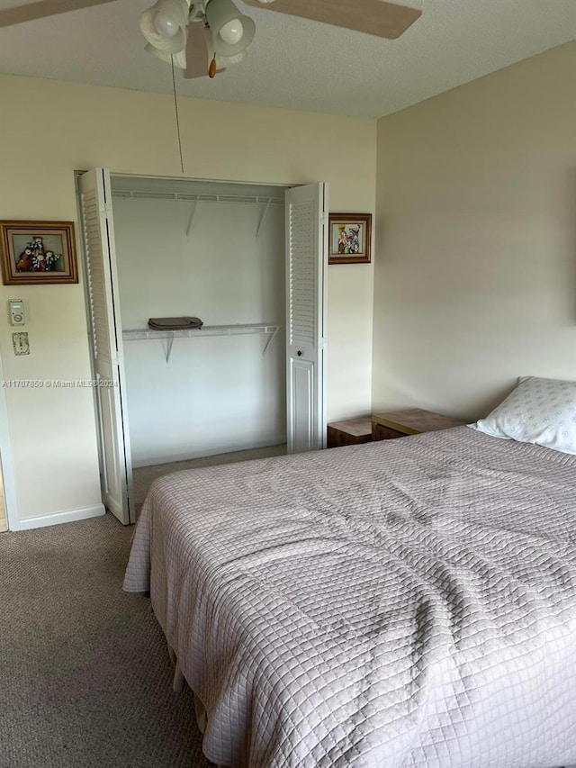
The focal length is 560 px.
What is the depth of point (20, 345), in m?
3.188
